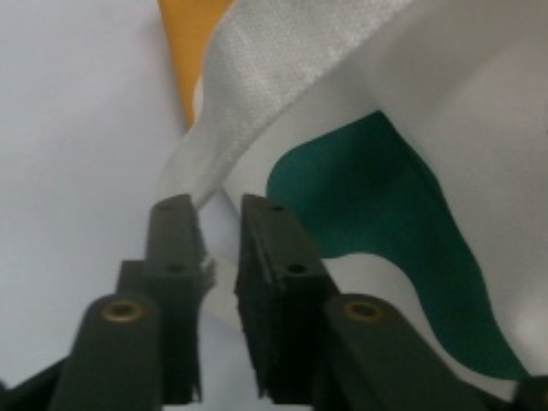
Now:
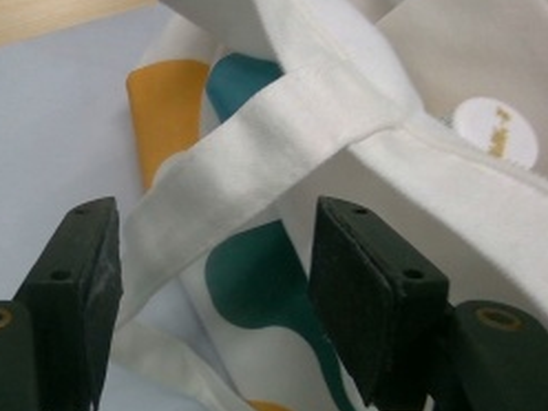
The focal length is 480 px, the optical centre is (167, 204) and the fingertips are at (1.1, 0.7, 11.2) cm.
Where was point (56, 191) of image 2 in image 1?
[76, 115]
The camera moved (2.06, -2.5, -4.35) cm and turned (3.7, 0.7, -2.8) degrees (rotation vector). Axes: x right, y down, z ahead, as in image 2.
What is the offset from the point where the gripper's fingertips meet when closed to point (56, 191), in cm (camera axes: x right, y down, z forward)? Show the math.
Match in image 1: (76, 115)
Lens distortion: small
With the camera's turn undone = (76, 115) rotated by (-3.7, -0.7, 2.8) degrees = (75, 142)
Shift in y = 142 - 191 = -49 px
Pixels from centre = 142 - 204 = -62 px
Depth = (focal length * move down - pixels from centre * move ahead) / shift = (480 * (-2.5) - (-62) * (-4.35)) / (-49) = (-1200 - 269.7) / (-49) = -1469.7 / (-49) = 30.0 cm
Right of the camera = (x - centre x) * depth / focal length = (56 - 167) * 30.0 / 480 = -6.9 cm
Down from the camera = (y - centre y) * depth / focal length = (191 - 204) * 30.0 / 480 = -0.8 cm
From the fingertips = (right, down, depth) - fingertips = (-6.9, -0.8, 30.0) - (1.1, 0.7, 11.2) = (-8.0, -1.5, 18.8) cm
Between the fingers? no
